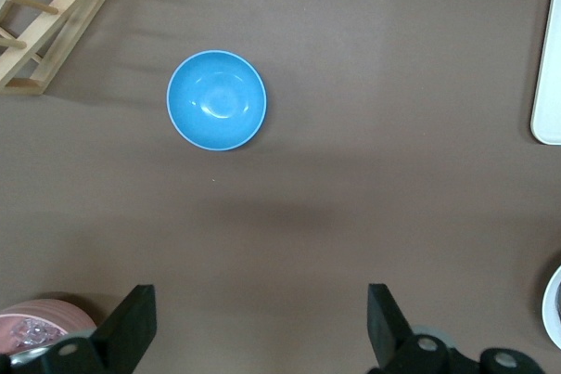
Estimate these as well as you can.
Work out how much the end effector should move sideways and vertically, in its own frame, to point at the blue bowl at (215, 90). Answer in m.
Go 0.091 metres to the left and 0.124 metres up.
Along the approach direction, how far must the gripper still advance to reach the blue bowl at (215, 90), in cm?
36.5 centimetres ahead.
